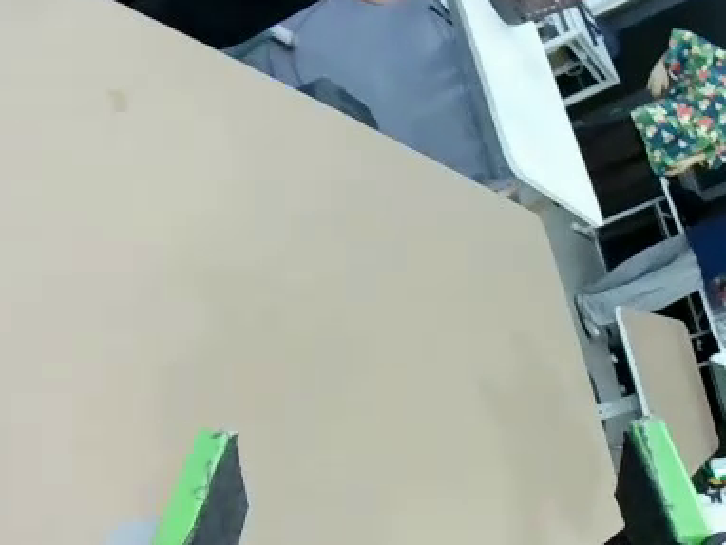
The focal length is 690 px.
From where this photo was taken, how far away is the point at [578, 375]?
Roughly 113.9 centimeters from the viewpoint.

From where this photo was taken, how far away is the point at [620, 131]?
Roughly 304.2 centimeters from the viewpoint.

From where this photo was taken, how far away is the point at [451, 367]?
Roughly 79.1 centimeters from the viewpoint.

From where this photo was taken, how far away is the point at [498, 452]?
Roughly 81.5 centimeters from the viewpoint.

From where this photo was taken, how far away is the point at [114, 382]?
Roughly 42.5 centimeters from the viewpoint.

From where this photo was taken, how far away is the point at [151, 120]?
Roughly 52.7 centimeters from the viewpoint.

